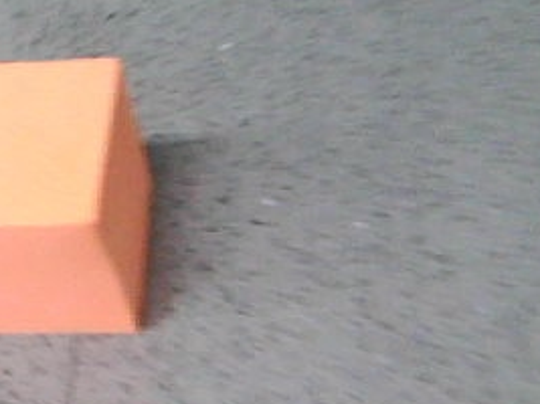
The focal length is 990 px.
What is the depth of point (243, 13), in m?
0.382
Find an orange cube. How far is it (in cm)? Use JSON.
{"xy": [23, 198], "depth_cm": 27.7}
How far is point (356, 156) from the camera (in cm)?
34.3
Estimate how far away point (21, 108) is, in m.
0.294
